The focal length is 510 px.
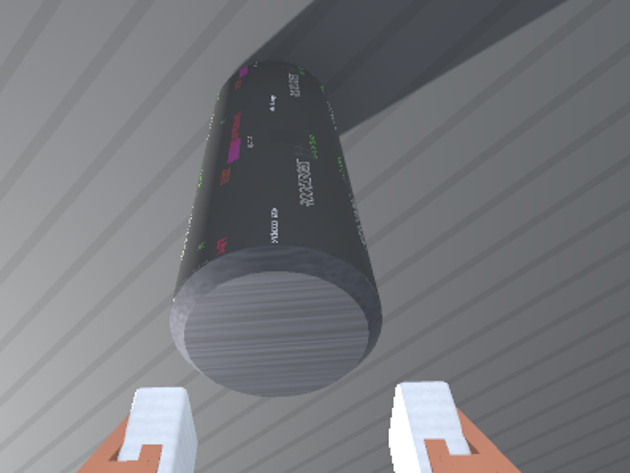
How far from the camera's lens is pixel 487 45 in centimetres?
22.0

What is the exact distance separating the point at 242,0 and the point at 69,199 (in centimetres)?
13.1

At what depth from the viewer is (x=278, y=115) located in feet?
0.549

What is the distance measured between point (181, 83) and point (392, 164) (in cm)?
10.7

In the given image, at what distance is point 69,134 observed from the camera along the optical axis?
0.749 ft

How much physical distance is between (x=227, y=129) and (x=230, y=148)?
16mm

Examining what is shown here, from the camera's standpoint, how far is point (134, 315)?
11.85 inches

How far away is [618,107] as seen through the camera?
24.3 cm

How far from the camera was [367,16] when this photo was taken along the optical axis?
0.209 m

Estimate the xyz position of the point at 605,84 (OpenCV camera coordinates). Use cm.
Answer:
(12.9, -6.8, 23.6)

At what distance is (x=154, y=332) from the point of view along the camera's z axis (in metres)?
0.311

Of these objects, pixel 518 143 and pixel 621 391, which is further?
pixel 621 391

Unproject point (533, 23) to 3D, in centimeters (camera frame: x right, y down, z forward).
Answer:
(9.0, -8.8, 21.6)

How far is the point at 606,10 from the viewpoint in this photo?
0.216 metres

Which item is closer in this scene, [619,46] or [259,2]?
[259,2]

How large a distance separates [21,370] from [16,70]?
0.680ft

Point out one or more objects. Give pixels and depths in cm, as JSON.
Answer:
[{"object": "can", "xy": [275, 243], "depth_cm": 11.3}]

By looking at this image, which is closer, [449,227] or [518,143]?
[518,143]
